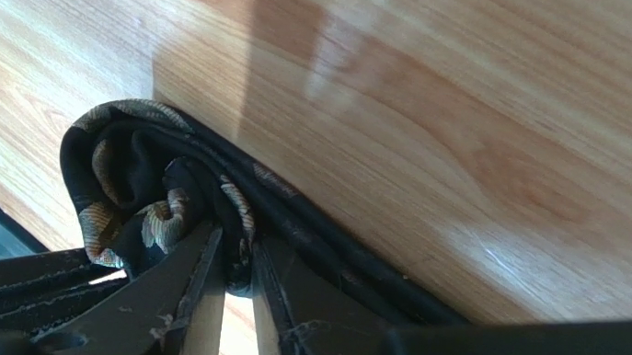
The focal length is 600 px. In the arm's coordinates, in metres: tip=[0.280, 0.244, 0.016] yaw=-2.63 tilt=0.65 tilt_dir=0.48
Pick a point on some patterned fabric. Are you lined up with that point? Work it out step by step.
Patterned fabric: at (159, 177)
Where the gripper would land if lowered vertically: (254, 208)
Gap right in the picture ~ -0.018 m
Gap up in the picture ~ 0.013 m
Picture right, in the arm's axes = (cos(yaw), sin(yaw)) = (cos(-2.63), sin(-2.63)) = (-0.872, -0.490)
Picture up, in the arm's axes = (-sin(yaw), cos(yaw)) = (0.490, -0.872)
Move = gap right * picture right + gap up * picture up = -0.018 * (-0.872, -0.490) + 0.013 * (0.490, -0.872) = (0.022, -0.003) m
Target = tip + move = (0.280, 0.244) + (0.022, -0.003) = (0.302, 0.241) m
Distance to move = sqrt(0.022**2 + (-0.003)**2) = 0.022 m
Lined up (within 0.02 m)? 0.022 >= 0.02, so no
